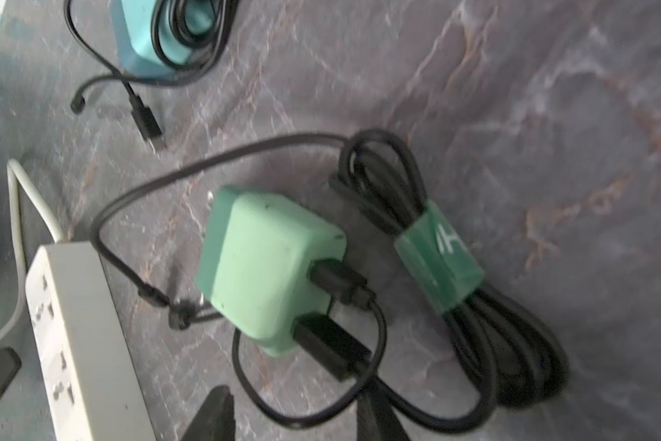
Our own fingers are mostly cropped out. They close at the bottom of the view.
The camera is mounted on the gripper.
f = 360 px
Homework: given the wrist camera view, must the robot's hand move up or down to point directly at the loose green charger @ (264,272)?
up
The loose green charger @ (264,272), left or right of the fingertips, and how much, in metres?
0.010 to the left
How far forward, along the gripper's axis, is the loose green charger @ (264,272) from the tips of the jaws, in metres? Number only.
0.034
